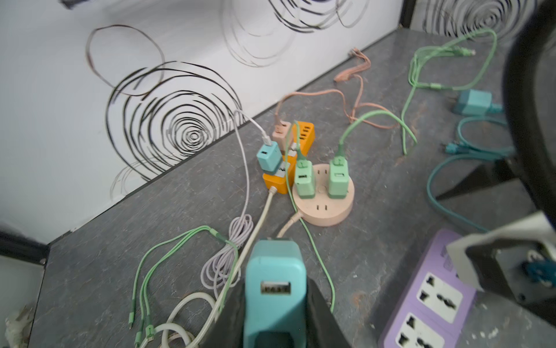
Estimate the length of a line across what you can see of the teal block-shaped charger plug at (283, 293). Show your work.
Real span ~ 2.5 cm
Opposite edges: (245, 293), (306, 294)
Span in the image = sqrt((306 - 245)**2 + (294 - 293)**2) = 61 px
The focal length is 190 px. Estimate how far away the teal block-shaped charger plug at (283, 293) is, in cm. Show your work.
Distance = focal length * real span / span in the image = 190 * 2.5 / 61 = 7.8 cm
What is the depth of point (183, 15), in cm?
38.2
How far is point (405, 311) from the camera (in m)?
0.212
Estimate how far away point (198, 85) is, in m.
0.465
